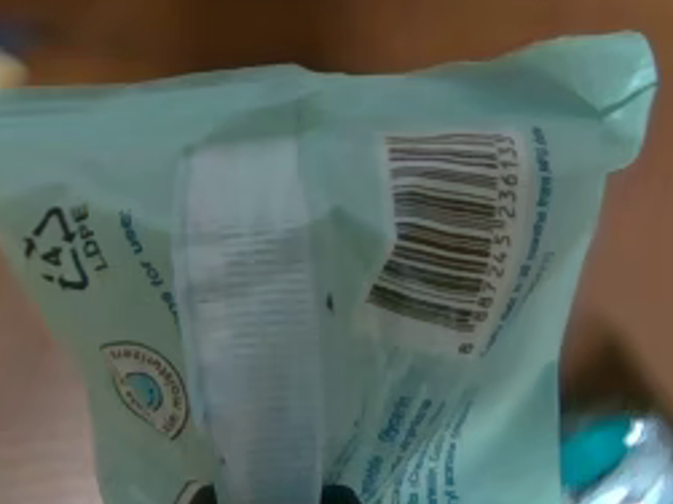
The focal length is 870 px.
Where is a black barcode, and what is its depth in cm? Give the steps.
Pixel: (454, 178)
Edges: (434, 322), (456, 136)
Apparent span = √((456 − 434)² + (322 − 136)²) = 187 px
True span ≈ 2.1 cm
Distance = focal length × true span / apparent span = 870 × 2.1 / 187 = 9.8 cm
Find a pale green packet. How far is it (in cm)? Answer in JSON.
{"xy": [293, 237], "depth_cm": 9.1}
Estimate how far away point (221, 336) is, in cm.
8.4
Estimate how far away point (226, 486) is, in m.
0.080
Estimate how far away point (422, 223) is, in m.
0.096
